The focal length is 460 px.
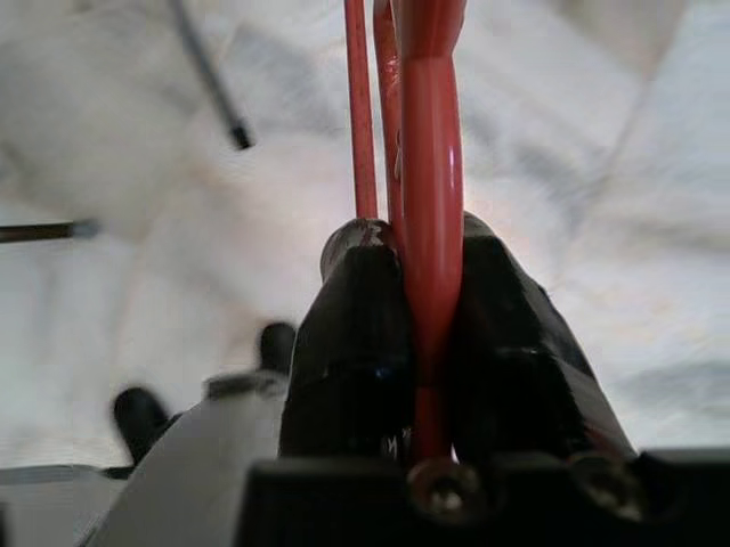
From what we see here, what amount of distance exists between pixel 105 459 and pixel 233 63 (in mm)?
571

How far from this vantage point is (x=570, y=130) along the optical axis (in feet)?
2.095

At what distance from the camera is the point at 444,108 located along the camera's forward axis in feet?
0.199

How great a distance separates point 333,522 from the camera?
0.054m

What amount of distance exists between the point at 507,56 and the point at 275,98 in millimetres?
321

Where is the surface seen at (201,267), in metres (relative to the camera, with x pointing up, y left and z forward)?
(0.000, 0.221, 0.628)

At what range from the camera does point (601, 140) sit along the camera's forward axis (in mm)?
643

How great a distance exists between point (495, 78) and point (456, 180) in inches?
25.26

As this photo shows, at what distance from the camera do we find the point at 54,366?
0.632 meters

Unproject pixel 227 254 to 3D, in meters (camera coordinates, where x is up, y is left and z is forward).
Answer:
(0.017, 0.185, 0.627)

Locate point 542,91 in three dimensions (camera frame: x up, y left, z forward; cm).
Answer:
(24.2, -24.6, 63.4)

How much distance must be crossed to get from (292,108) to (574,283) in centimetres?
45.9

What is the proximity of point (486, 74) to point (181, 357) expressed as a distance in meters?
0.568

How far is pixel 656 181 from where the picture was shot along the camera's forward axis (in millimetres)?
652

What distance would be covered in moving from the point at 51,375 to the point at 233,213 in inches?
13.21

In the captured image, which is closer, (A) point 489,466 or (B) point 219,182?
(A) point 489,466

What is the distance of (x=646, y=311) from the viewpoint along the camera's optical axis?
25.81 inches

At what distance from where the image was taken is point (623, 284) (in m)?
0.652

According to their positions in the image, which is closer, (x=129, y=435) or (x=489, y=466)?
(x=489, y=466)

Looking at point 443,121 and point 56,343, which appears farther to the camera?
point 56,343

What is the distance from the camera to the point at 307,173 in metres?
0.623
